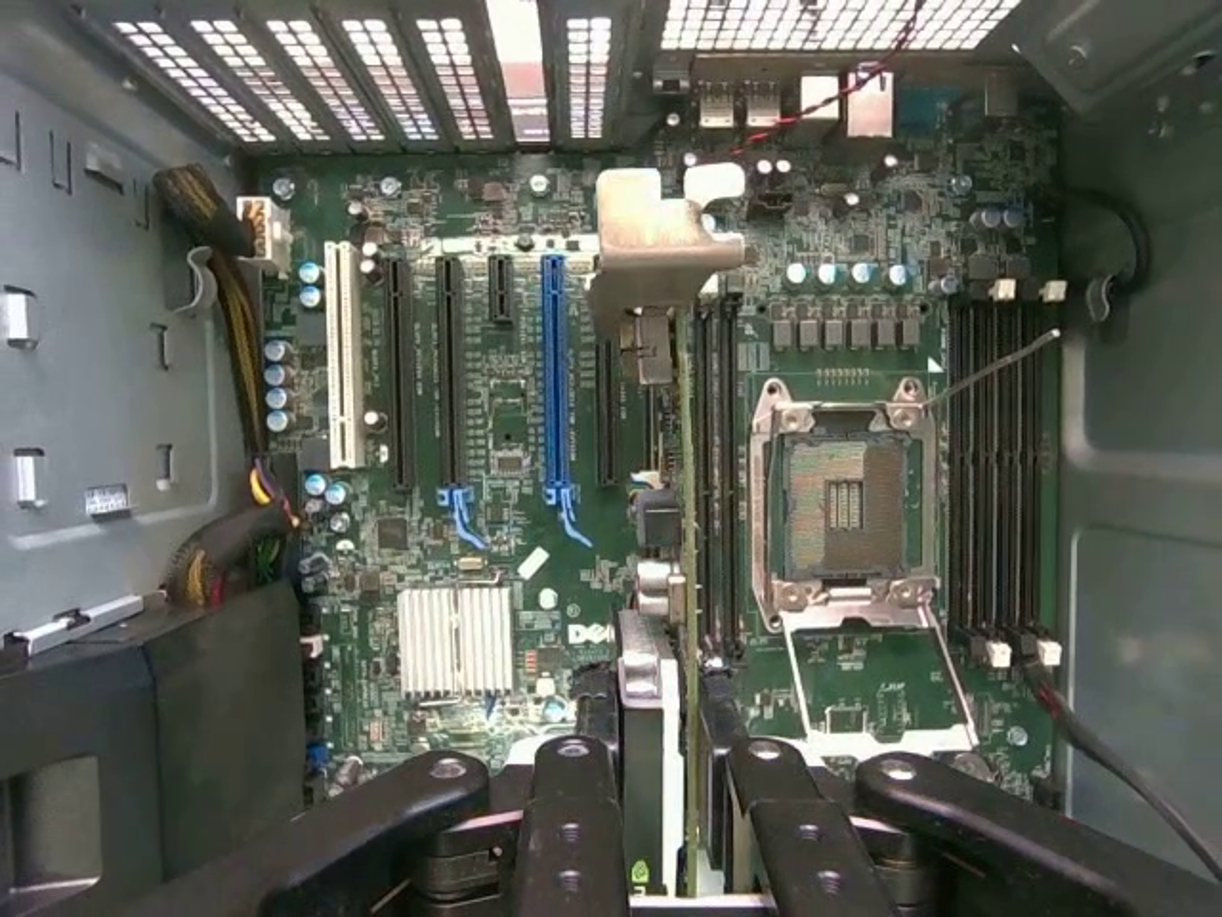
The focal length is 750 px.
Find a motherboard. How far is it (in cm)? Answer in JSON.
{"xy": [482, 449], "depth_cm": 30.0}
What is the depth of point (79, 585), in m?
0.196
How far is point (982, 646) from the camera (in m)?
0.296
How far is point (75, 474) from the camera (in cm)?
19.6
